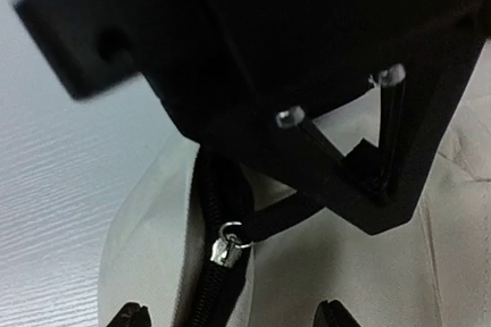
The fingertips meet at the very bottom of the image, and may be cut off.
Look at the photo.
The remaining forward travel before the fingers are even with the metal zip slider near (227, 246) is 0.033 m.
